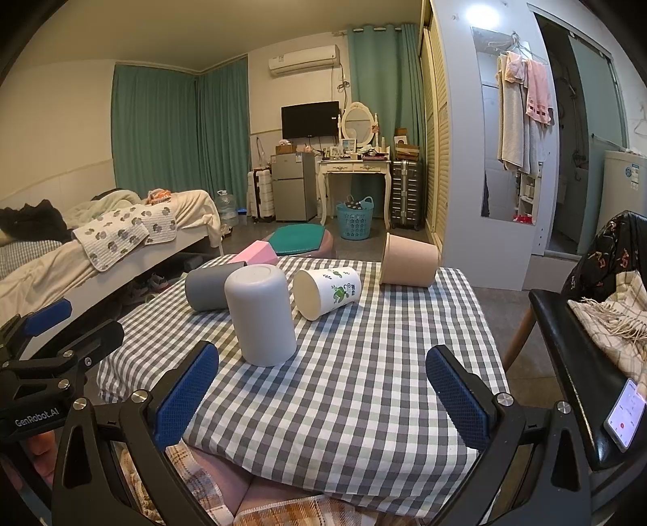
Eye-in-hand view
**Question:** Would the pale grey cup make it through a 32 mm-wide passage? Answer yes or no.
**Answer:** No.

**Question:** How far back from the lens is the pale grey cup, in mm? Tell me briefly.
**Answer:** Approximately 243 mm.

